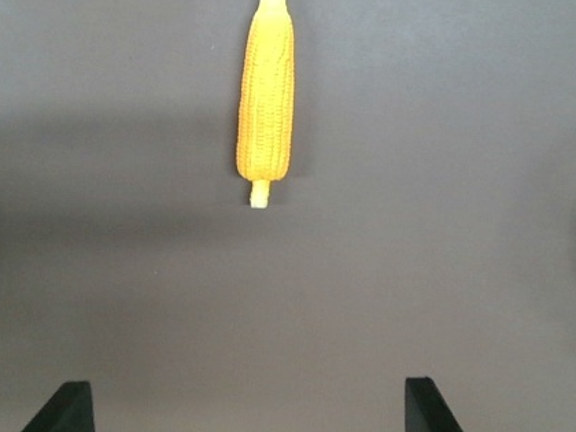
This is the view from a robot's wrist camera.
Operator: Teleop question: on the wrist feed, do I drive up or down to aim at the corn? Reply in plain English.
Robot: Up from the camera's view.
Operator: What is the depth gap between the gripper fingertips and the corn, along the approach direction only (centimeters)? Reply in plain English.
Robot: Around 32.7 cm forward.
